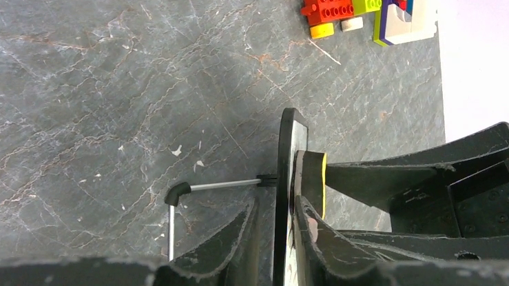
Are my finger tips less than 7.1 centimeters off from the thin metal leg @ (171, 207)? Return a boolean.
False
